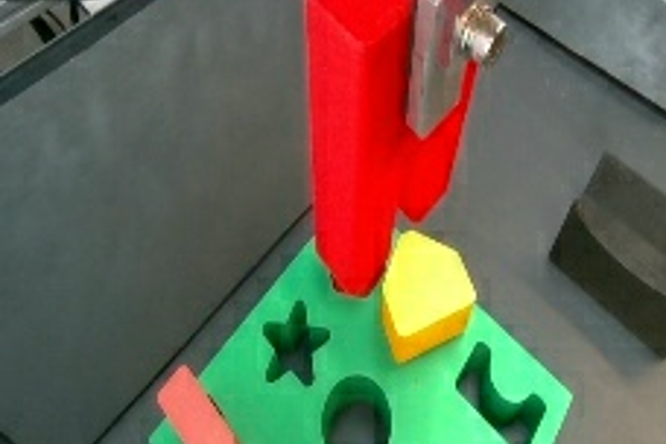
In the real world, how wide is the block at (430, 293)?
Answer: About 7 cm across.
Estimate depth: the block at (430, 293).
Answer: Maybe 34 cm.
